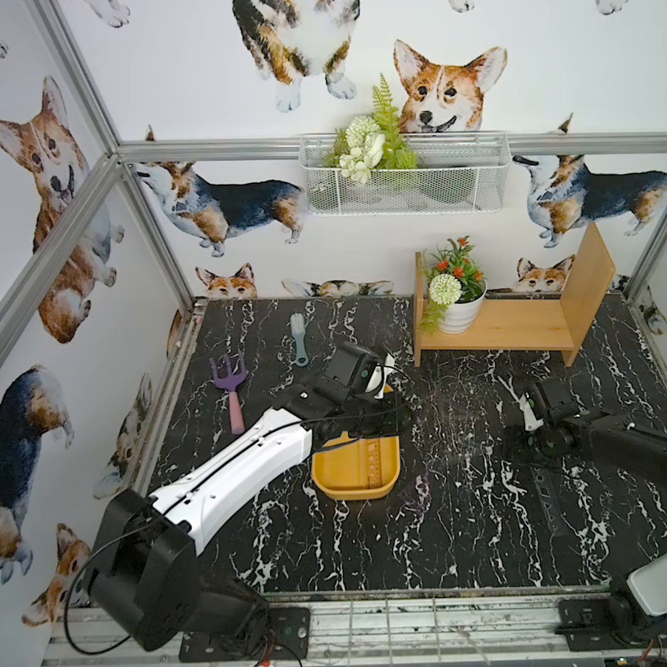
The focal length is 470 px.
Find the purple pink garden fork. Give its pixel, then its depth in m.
(231, 378), 1.081 m
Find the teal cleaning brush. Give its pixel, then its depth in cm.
(298, 322), 117.9 cm
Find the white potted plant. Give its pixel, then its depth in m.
(460, 315), 0.988 m
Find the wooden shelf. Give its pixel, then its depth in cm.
(503, 324), 107.9 cm
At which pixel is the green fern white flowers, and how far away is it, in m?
(368, 144), 0.802 m
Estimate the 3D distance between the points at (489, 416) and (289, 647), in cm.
56.3
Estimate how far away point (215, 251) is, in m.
1.158
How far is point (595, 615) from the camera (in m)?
0.763
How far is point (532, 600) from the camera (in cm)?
79.0
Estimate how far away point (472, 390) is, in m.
1.056
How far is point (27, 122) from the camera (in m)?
0.728
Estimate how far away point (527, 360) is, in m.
1.113
